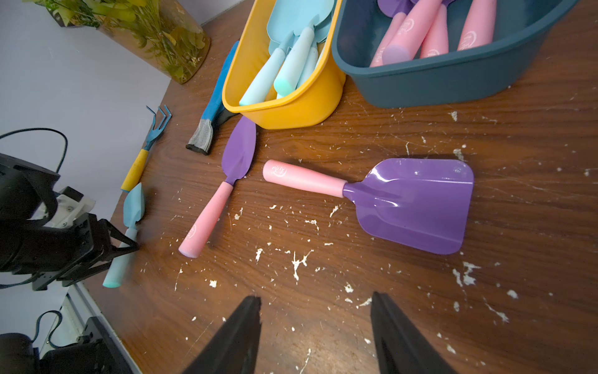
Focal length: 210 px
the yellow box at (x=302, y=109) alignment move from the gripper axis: Left 0.9 cm, up 5.6 cm.
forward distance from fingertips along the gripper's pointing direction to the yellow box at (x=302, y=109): 18.6 cm.
